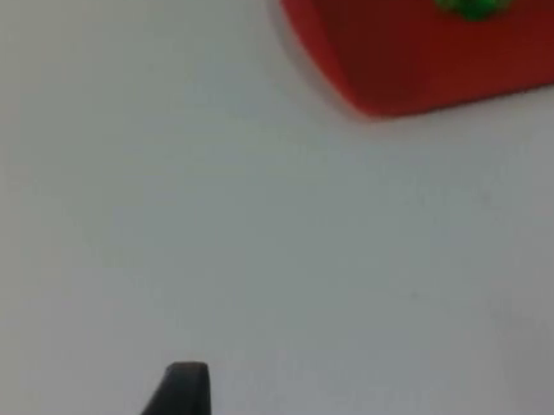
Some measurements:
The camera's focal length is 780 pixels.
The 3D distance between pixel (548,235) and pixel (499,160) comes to 63 mm.
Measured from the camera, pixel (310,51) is 567 mm away.
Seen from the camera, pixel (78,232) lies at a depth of 512 mm.
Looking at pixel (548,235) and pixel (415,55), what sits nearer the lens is pixel (548,235).
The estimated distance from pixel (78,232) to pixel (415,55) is 275 mm.
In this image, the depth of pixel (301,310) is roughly 461 mm.
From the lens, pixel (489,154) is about 524 mm away.
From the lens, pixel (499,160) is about 520 mm away.
